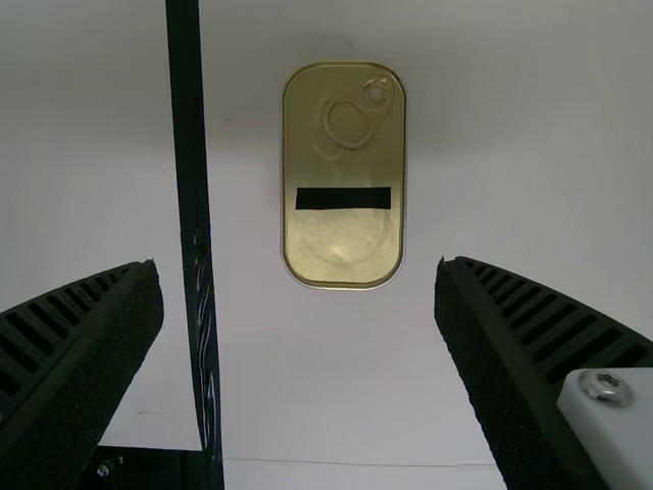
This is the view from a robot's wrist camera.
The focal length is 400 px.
Query: Estimate depth: the SPAM tin at <344, 246>. Answer in centimetres. Round it.
Result: 18 cm.
Query: For this image, determine the depth of the spot at pixel <253, 440>. Answer in centimetres. Round it.
Result: 25 cm.
Query: Distance of the spot at pixel <610, 345> from the lens (centimetres)? Round it.
Result: 8 cm.
Query: camera to the spot at pixel <354, 451> distance pls
Answer in centimetres. Round it.
Result: 25 cm.
Query: Compute the norm of the vector from the SPAM tin at <344, 246> to the spot at pixel <164, 141>. Answer in centimetres. Round it.
Result: 13 cm.
Query: Need depth of the spot at pixel <475, 245> from the camera. Answer in centimetres. Round it.
Result: 23 cm.
Query: Can you tell how much farther the camera is from the spot at pixel <447, 62> than from the spot at pixel <290, 229> (centimetres)? Round it.
Result: 3 cm.
